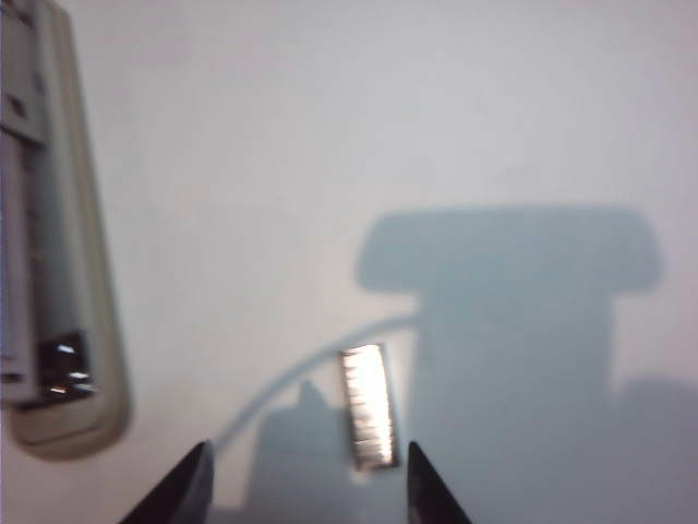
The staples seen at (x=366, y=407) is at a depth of 144 mm.
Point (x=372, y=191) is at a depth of 154 mm.
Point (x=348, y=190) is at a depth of 156 mm.
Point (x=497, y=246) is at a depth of 145 mm.
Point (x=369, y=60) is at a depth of 160 mm.
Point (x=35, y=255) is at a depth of 158 mm.
